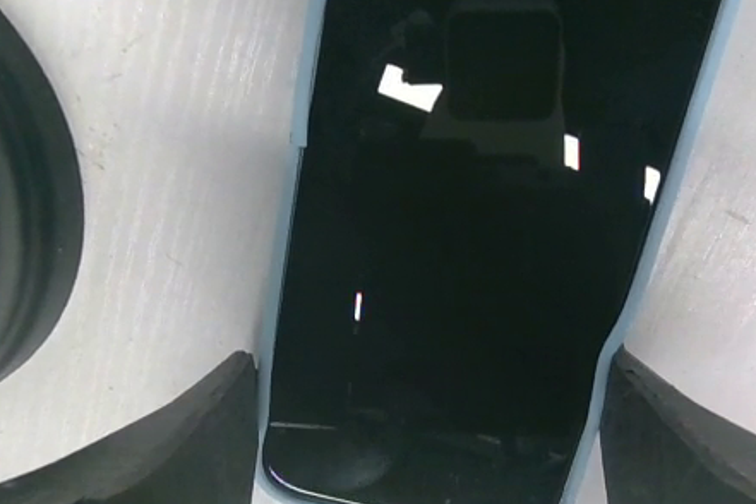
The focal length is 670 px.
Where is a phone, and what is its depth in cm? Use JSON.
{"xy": [515, 23], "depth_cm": 12.4}
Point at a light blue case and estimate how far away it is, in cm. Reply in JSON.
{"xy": [266, 378], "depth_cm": 14.4}
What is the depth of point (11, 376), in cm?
16.0
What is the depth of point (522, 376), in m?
0.144
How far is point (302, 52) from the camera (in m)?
0.130
